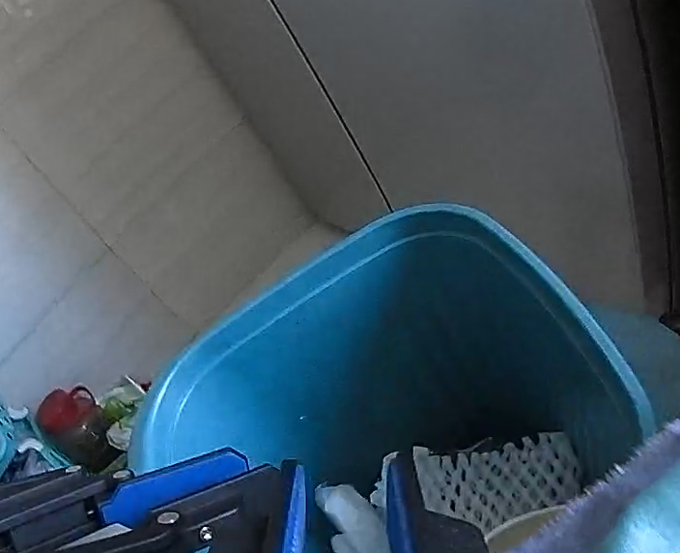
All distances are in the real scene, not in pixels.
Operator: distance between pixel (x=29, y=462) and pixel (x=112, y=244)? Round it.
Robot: Roughly 52 cm
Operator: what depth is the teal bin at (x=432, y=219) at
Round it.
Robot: Roughly 27 cm
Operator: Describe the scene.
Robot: A large blue-teal plastic bin stands near a pale tiled wall and plain grey panels, with some white items inside it, including a piece of netted foam. Black and blue gripper parts reach in from the bottom edge, and something fuzzy and purplish shows at the lower right. To the left of the bin is a cluster of small items, including a container with a red lid.
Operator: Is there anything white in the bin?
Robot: Yes, there are white items in the bin.
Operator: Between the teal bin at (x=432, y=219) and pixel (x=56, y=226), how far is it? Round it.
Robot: Roughly 111 cm
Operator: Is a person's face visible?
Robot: No, there is no face in view.
